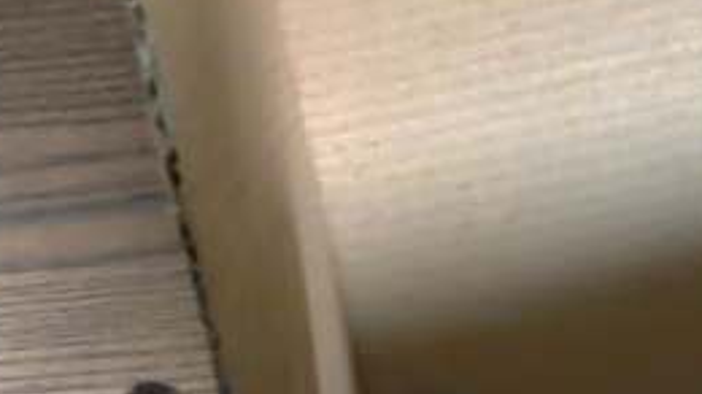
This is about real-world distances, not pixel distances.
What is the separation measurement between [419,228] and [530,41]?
40mm

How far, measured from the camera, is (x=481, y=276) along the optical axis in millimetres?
170

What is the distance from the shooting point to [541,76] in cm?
16.3

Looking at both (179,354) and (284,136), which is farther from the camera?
(179,354)

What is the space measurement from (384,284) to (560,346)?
0.112 feet

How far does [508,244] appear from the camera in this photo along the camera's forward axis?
0.554 ft

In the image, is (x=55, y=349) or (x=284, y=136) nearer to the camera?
(x=284, y=136)

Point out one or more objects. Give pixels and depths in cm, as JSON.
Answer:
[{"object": "container", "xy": [627, 25], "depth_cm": 16.1}]

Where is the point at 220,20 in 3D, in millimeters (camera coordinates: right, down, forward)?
(-20, -27, 133)

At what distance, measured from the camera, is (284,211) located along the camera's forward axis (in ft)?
0.500

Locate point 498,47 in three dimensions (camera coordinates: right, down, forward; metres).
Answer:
(0.027, -0.028, 0.162)

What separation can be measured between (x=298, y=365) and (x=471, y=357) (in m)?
0.039

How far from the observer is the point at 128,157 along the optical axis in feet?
0.558

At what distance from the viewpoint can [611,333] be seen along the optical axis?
0.563 ft

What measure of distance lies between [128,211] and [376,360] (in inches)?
2.20

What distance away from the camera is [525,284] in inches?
6.71

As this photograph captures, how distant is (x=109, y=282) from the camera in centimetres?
17.5
